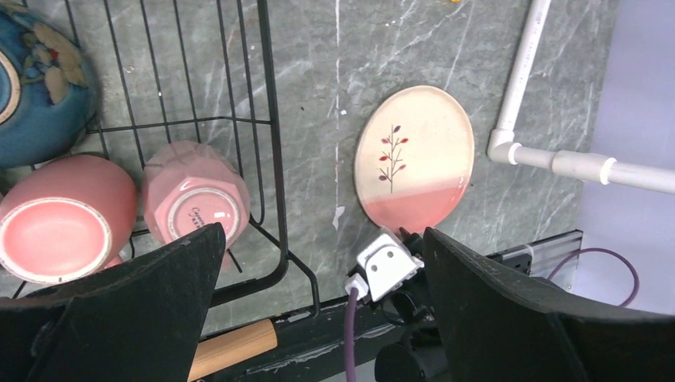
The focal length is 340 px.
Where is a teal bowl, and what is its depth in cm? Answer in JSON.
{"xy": [48, 83], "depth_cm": 23.0}
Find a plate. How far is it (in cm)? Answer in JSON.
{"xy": [413, 161], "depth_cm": 48.1}
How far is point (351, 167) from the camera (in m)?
0.447
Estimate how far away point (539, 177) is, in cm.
64.6
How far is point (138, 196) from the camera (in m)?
0.322
